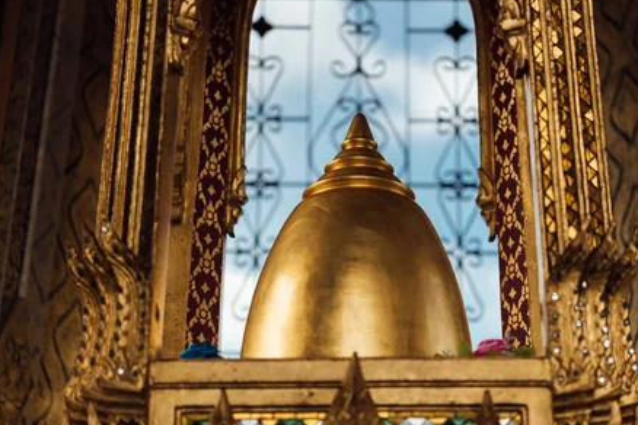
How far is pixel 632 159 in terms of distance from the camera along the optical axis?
149 inches

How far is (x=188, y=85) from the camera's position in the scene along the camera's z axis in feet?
9.83

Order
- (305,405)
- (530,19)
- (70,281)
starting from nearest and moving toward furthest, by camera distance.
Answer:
(305,405) → (530,19) → (70,281)

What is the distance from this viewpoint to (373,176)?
2.97 meters

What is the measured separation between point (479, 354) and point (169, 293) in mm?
676

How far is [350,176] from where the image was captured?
117 inches

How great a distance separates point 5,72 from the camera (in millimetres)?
3815

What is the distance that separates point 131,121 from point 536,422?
844 millimetres

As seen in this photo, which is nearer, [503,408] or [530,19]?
[503,408]

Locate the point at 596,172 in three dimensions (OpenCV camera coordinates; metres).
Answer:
(0.46, -0.07, 2.37)

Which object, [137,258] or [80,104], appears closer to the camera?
[137,258]

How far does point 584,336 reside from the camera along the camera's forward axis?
2193 mm

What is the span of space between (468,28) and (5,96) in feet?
4.79

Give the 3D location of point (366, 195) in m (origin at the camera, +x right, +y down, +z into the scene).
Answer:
(0.09, -0.03, 2.88)

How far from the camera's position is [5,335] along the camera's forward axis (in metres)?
3.61

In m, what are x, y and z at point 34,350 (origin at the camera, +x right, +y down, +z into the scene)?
(-0.71, 0.35, 3.65)

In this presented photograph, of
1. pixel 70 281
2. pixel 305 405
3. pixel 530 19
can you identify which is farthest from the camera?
pixel 70 281

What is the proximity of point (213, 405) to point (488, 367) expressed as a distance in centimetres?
42

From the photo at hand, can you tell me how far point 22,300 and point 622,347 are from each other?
190cm

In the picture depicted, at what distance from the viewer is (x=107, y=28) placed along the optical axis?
4.06m

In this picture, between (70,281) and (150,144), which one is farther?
(70,281)

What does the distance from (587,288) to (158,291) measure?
26.8 inches

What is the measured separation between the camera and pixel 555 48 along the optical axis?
2490 millimetres
